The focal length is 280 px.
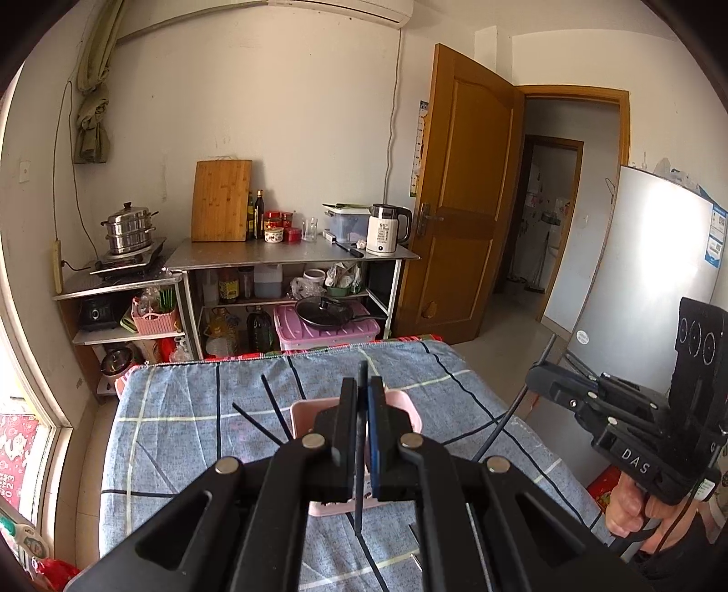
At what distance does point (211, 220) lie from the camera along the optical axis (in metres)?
1.271

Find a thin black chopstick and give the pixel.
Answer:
(358, 510)

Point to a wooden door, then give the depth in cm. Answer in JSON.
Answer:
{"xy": [460, 219], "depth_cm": 152.0}

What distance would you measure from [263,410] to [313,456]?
43.6cm

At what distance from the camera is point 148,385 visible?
439mm

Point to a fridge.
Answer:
[646, 283]

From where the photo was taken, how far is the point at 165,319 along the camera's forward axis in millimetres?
1008

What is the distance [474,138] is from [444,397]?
1477 mm

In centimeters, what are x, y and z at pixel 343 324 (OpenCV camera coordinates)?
(-8.4, 5.5, 140.6)

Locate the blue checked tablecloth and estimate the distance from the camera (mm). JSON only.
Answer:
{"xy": [182, 410], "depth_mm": 417}

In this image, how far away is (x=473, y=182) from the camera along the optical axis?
1.431 metres

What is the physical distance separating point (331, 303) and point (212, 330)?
0.684m

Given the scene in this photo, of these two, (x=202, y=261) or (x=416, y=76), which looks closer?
(x=202, y=261)

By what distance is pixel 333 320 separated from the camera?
1405mm

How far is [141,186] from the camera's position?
3.442 ft

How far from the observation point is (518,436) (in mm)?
442

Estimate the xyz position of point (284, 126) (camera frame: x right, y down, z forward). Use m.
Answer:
(-0.410, -1.011, 1.238)

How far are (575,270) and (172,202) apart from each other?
130.26 inches

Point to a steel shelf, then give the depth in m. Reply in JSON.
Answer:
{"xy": [291, 255], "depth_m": 1.222}

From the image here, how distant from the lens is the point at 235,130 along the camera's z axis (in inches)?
45.05

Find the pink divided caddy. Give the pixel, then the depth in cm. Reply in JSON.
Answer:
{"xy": [303, 417], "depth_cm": 32.2}

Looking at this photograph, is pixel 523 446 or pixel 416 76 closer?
pixel 523 446

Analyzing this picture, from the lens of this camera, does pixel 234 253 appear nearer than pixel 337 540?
No
